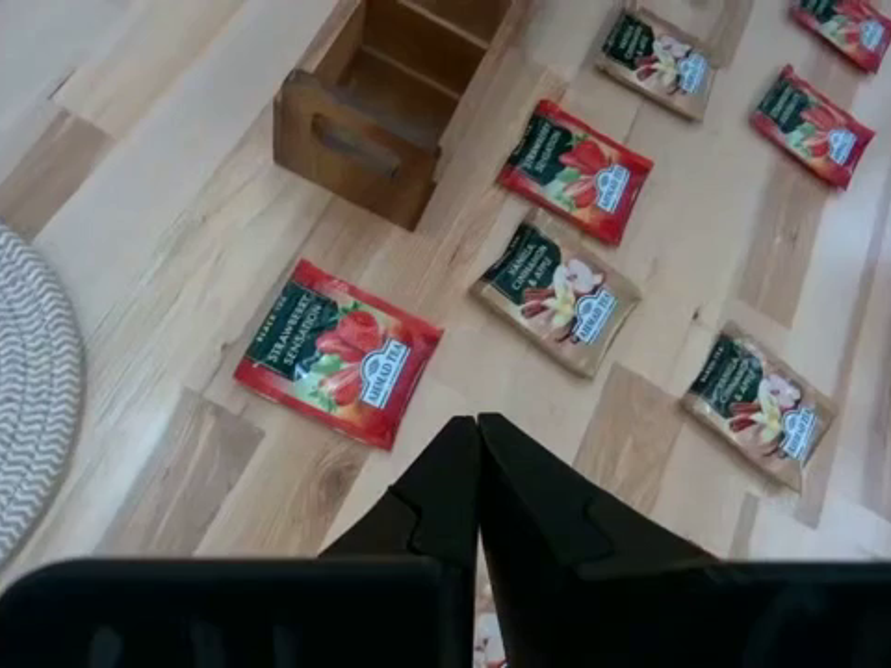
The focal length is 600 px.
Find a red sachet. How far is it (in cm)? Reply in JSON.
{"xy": [340, 351], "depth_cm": 27.3}
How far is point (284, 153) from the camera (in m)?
0.285
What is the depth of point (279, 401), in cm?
26.1
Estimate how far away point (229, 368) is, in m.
0.263
